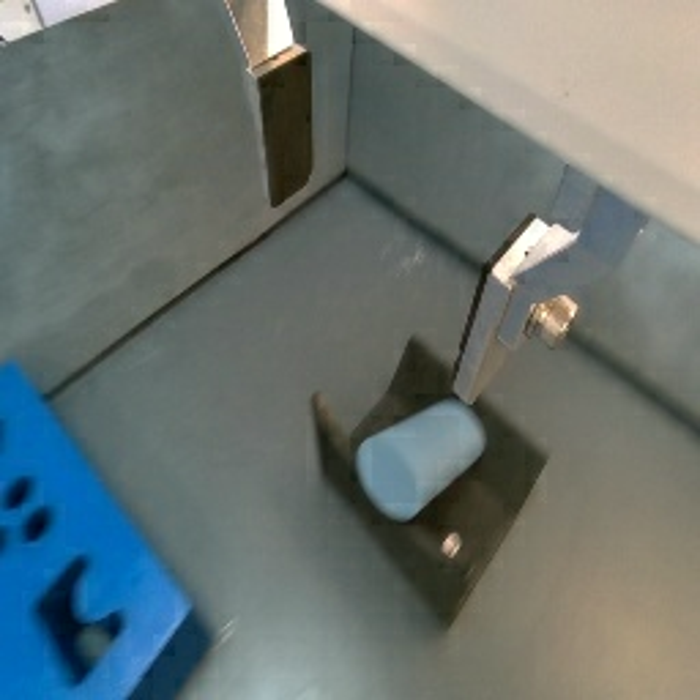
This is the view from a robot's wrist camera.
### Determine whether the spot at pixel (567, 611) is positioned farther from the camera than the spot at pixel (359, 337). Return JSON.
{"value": false}

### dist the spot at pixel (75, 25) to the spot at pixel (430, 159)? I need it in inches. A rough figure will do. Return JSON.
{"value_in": 14}

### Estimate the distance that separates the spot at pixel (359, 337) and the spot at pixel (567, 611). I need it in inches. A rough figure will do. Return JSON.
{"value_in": 9}

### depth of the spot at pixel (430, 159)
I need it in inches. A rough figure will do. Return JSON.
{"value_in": 18}

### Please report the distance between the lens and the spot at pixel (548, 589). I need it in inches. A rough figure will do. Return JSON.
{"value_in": 11}

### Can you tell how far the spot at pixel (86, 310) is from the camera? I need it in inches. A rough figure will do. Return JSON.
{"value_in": 15}

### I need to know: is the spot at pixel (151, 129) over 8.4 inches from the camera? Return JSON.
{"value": true}

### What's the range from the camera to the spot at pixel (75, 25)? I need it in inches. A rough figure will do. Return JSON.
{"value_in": 15}

